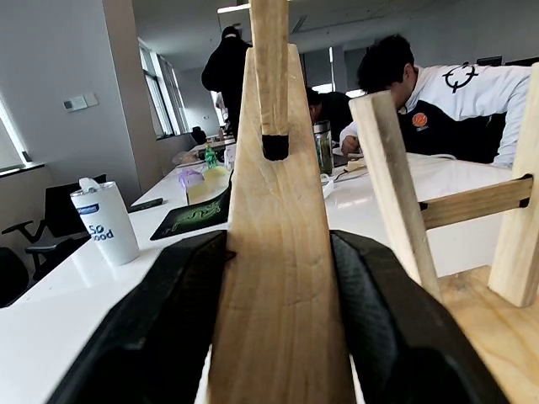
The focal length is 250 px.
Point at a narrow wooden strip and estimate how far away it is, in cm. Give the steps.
Pixel: (474, 204)
Edges: (475, 189), (482, 216)
Span in the image = sqrt((482 - 475)**2 + (216 - 189)**2) = 28 px
Physical span ~ 2.6 cm
Distance = focal length * physical span / span in the image = 250 * 2.6 / 28 = 23.2 cm
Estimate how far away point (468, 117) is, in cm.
90.2
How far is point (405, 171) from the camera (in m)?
0.202
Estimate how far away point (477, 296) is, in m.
0.262
